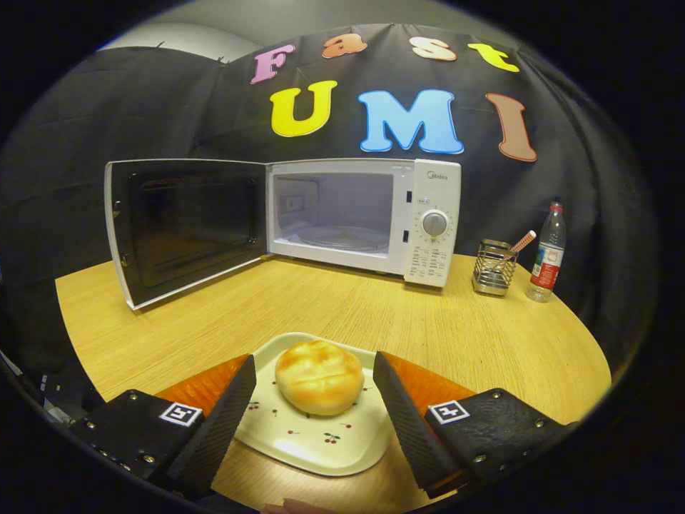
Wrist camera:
What distance separates the bread bun seen at column 320, row 375 from the wooden table seen at column 459, row 335?
1: 21 cm
2: 11 cm
3: 39 cm
4: 74 cm
1: 21 cm
I'd like the distance from the camera to the bread bun seen at column 320, row 375.
1: 23 cm
2: 14 cm
2: 14 cm
Work out how far the wooden table seen at column 459, row 335 is from the camera's viewpoint.
1: 26 cm
2: 12 cm
1: 26 cm
Give me the depth of the white microwave seen at column 362, row 215.
1: 64 cm
2: 91 cm
1: 64 cm
Depth to the surface at column 486, row 208, please.
1: 60 cm
2: 109 cm
3: 34 cm
1: 60 cm
Depth of the surface at column 234, row 242 from the viewer?
1: 41 cm
2: 193 cm
3: 89 cm
1: 41 cm
How much distance separates the camera from the surface at column 447, row 342?
1: 25 cm
2: 12 cm
1: 25 cm
